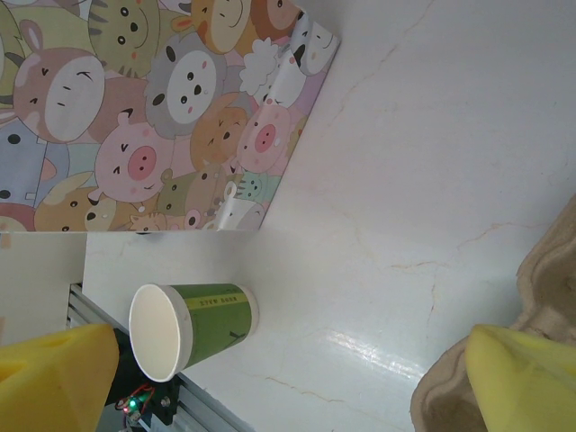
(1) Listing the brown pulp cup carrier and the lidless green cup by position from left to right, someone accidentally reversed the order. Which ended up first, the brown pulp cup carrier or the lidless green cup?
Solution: the brown pulp cup carrier
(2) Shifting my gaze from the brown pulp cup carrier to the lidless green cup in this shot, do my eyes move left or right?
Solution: left
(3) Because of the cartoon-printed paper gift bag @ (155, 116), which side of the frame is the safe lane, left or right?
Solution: right
